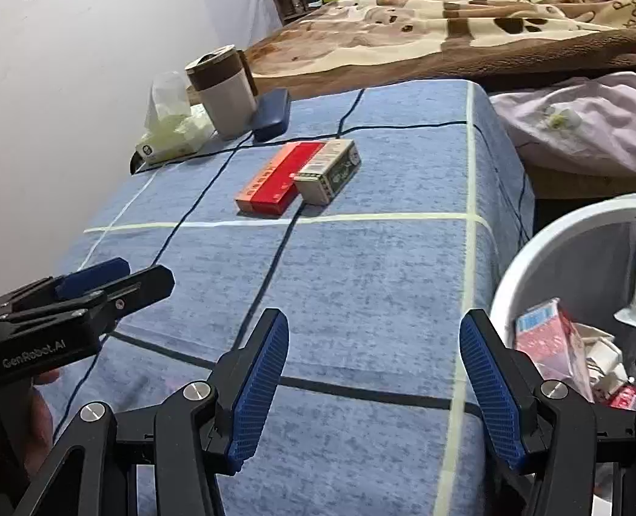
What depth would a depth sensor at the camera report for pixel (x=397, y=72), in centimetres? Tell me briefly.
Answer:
The range from the camera to pixel (x=397, y=72) is 64.2 centimeters.
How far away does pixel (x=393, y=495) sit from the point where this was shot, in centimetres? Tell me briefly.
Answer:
The camera is separated from pixel (x=393, y=495) by 16.3 centimeters.
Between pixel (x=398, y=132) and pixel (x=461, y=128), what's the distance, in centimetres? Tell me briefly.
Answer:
Measured point to point, pixel (x=398, y=132) and pixel (x=461, y=128) are 7.2 centimeters apart.
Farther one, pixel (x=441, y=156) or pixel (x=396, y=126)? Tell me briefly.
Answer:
Of pixel (x=441, y=156) and pixel (x=396, y=126), the more distant from the viewpoint is pixel (x=396, y=126).
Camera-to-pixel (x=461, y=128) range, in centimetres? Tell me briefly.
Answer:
The camera is separated from pixel (x=461, y=128) by 36.2 centimeters.
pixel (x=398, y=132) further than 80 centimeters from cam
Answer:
No.
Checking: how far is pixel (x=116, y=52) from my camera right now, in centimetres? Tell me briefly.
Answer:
Measured from the camera, pixel (x=116, y=52) is 130.9 centimeters away.
